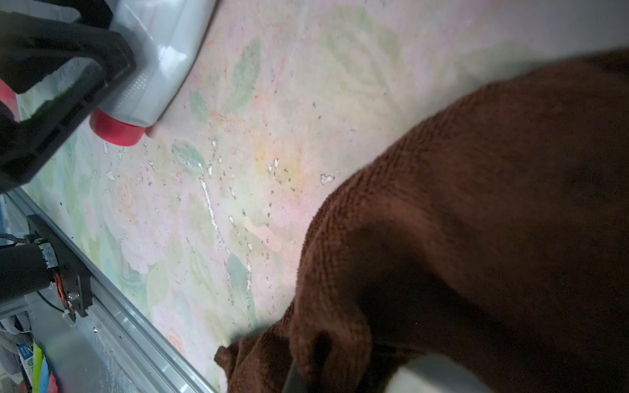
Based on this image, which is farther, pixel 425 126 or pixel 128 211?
pixel 128 211

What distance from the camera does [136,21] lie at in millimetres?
111

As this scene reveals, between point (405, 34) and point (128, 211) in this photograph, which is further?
point (128, 211)

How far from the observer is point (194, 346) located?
186 millimetres

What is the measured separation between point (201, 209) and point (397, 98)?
13.5 centimetres

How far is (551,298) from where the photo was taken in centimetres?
6.9

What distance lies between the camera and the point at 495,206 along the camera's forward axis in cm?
7.1

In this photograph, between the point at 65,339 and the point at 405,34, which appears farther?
the point at 65,339

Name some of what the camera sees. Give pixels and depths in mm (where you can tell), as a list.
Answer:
- brown cloth (477, 204)
- red cap (115, 131): 143 mm
- metal rail (112, 326): 279 mm

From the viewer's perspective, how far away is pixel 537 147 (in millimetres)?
64

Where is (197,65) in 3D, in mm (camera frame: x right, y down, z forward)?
(-70, -75, 131)

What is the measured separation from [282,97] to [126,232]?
211 mm

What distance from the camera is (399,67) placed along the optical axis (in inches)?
3.22

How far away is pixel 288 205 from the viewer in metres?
0.115

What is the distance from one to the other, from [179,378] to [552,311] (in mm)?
278

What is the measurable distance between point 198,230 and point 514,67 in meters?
0.178

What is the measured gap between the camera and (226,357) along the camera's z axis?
14.4 cm

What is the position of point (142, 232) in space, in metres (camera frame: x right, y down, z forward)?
(-0.155, 0.025, 0.197)
